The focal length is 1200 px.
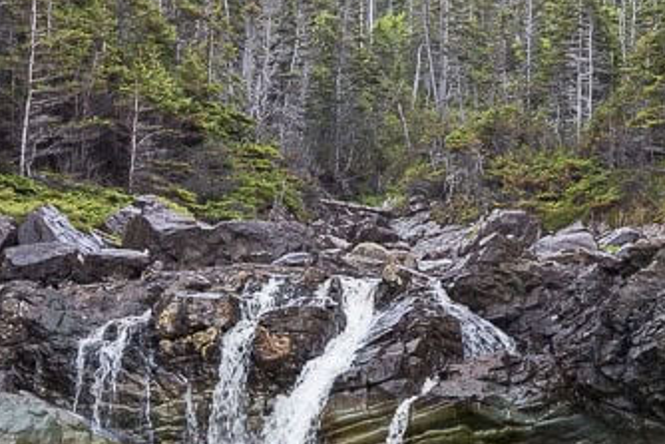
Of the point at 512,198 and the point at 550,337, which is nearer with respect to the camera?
the point at 550,337

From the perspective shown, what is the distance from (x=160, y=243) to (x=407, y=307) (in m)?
13.7

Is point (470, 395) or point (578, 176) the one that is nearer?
point (470, 395)

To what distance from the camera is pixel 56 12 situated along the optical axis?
68773mm

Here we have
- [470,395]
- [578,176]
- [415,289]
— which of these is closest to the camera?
[470,395]

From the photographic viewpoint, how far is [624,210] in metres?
69.5

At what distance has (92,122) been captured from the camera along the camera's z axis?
211ft

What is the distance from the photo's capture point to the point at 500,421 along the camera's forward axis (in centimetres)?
3441

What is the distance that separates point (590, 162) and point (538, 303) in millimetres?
38091

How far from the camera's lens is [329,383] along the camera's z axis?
122 ft

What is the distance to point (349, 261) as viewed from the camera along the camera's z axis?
46.0m

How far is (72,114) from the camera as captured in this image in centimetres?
7014

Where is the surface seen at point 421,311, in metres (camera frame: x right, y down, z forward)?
(2.84, 2.87, 38.37)

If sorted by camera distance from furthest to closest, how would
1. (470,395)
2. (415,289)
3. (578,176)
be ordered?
(578,176)
(415,289)
(470,395)

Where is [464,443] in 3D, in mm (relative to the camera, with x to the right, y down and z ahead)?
(3813, 6362, 34305)

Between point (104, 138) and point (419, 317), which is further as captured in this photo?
point (104, 138)

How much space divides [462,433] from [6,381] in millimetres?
14934

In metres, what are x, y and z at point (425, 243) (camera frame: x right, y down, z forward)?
(4.97, 1.18, 64.50)

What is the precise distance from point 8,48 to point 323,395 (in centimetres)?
3795

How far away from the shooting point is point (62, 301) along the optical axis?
40.9 metres

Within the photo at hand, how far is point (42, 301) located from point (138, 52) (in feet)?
119

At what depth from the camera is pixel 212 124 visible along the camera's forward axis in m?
72.8

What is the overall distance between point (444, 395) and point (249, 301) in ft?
28.1
